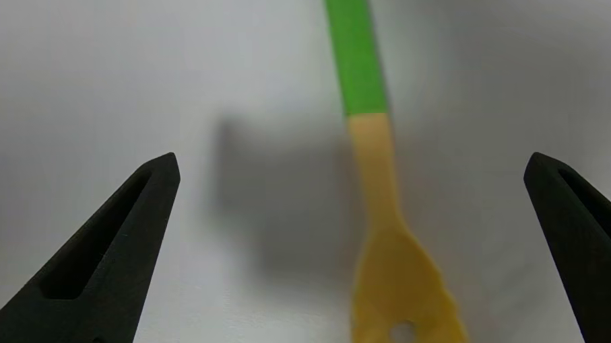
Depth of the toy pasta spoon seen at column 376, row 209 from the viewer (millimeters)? around 156 millimeters
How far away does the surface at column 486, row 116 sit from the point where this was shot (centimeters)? around 16.9 centimeters
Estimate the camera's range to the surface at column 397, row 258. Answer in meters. around 0.152 meters
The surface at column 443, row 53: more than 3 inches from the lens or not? yes
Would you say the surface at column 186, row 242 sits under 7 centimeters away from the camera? no
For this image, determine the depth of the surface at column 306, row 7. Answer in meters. around 0.174 meters
